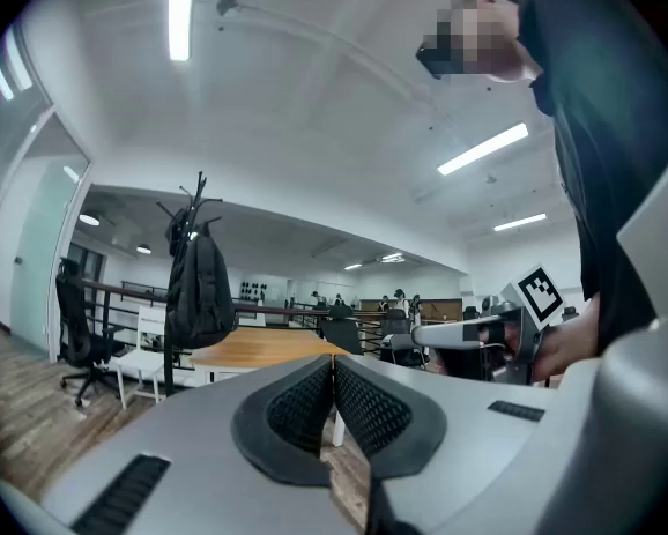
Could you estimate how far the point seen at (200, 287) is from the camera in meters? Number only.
0.63
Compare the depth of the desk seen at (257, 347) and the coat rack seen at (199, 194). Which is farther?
desk
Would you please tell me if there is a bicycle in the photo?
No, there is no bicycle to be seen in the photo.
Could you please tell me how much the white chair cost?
Sorry, the photo can't show that.
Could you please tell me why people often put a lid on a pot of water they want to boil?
A lid traps heat and steam, so the water boils sooner.
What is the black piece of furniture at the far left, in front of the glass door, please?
An office chair.
